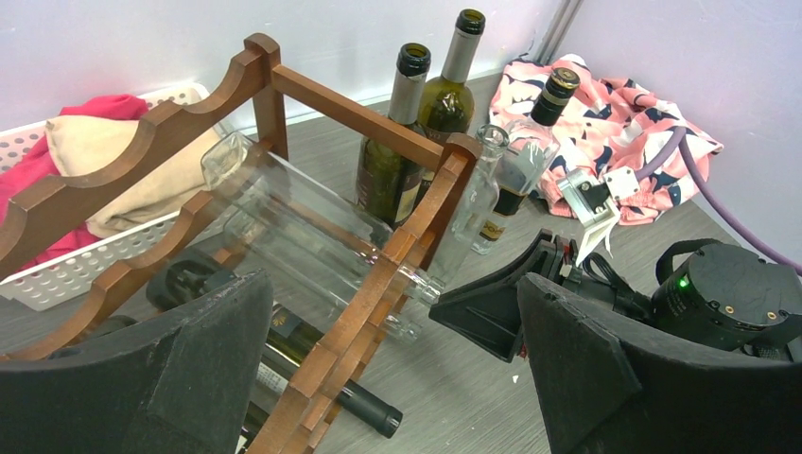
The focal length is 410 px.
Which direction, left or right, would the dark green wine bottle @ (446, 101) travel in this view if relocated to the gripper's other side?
left
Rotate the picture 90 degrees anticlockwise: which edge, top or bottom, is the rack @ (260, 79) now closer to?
bottom
